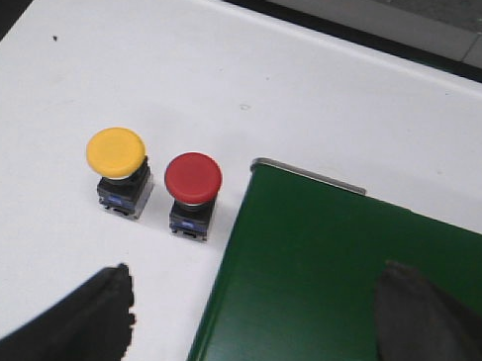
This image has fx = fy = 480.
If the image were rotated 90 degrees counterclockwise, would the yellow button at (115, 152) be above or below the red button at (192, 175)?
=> Below.
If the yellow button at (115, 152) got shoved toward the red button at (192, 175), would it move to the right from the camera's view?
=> Yes.
